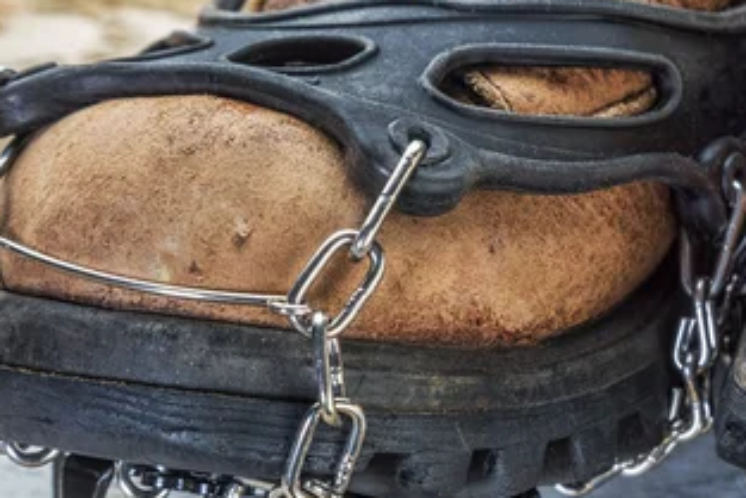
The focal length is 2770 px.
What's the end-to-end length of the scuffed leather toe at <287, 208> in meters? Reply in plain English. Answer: The length of the scuffed leather toe at <287, 208> is about 0.097 m.
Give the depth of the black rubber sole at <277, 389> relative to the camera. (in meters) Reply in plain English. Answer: From the viewpoint of this photo, the black rubber sole at <277, 389> is 0.404 m away.
